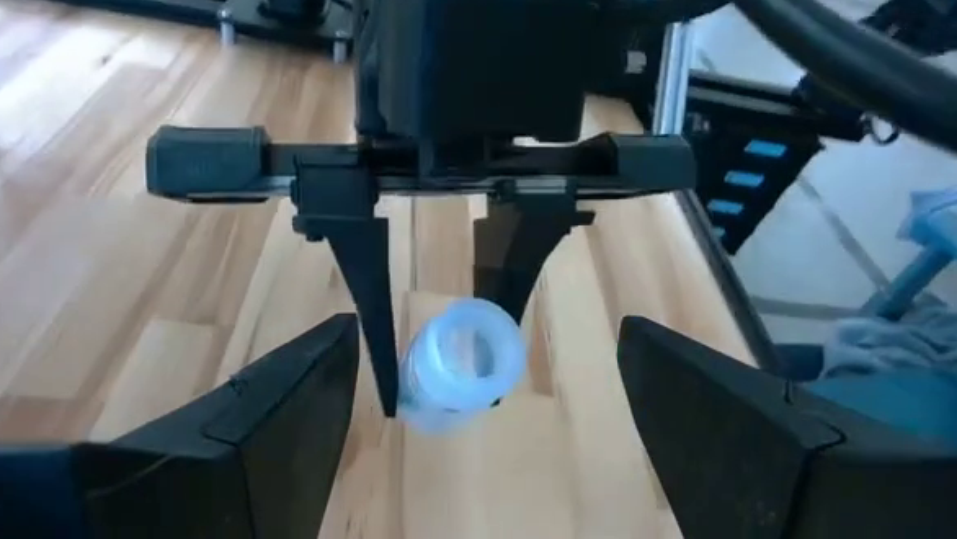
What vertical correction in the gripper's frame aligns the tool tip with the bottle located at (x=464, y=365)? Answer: down: 1.0 in
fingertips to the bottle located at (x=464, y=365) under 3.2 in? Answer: yes
